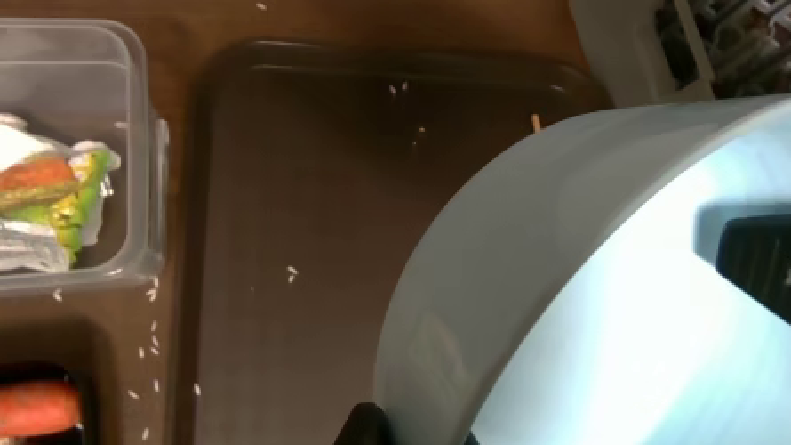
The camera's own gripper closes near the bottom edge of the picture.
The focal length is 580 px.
Right or left: which way to slide the gripper toward the orange carrot at <27, 408>?
left

Estimate how much forward motion is left before the fingertips come level with the orange carrot at <27, 408>. Use inches. Round it. Digits only.
6

